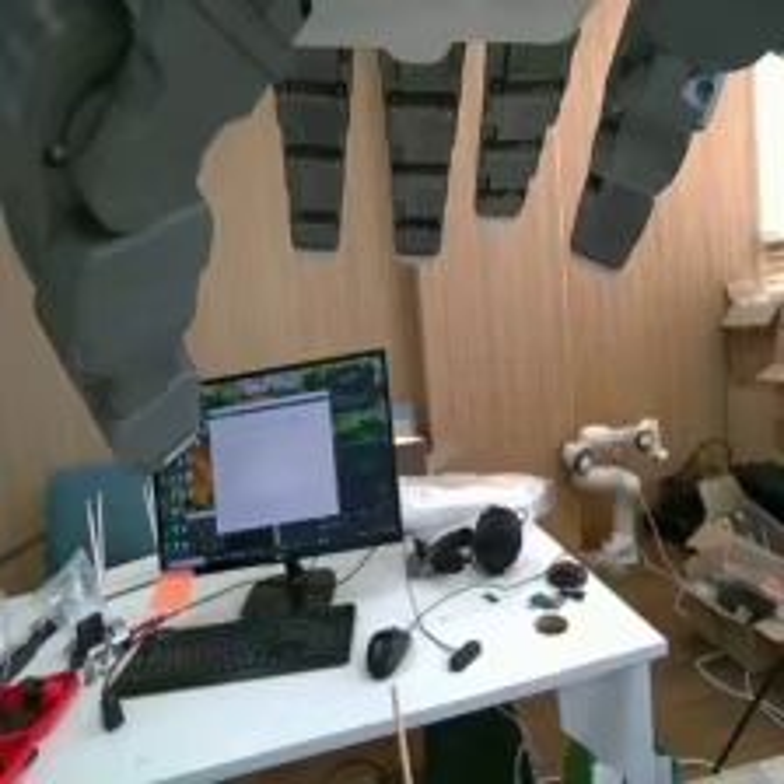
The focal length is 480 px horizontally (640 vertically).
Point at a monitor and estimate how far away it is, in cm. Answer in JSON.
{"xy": [292, 463], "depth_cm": 106.7}
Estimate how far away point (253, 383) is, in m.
1.080
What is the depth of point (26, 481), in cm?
264.1
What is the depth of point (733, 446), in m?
3.027
